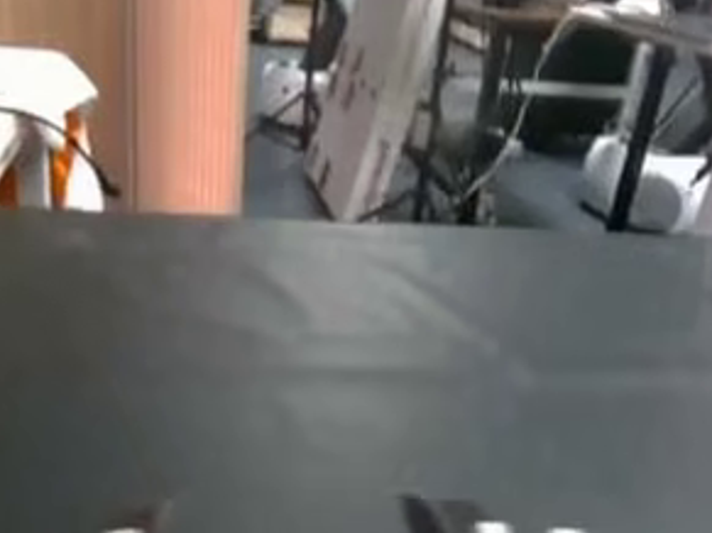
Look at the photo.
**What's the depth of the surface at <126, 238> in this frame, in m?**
around 0.50 metres

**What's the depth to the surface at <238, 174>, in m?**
around 1.49 metres

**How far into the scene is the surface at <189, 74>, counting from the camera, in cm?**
around 154 centimetres

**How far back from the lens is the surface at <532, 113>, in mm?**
around 3917 millimetres

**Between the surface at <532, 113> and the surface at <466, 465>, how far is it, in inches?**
around 147 inches

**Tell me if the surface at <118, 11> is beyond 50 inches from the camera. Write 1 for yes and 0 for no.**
1

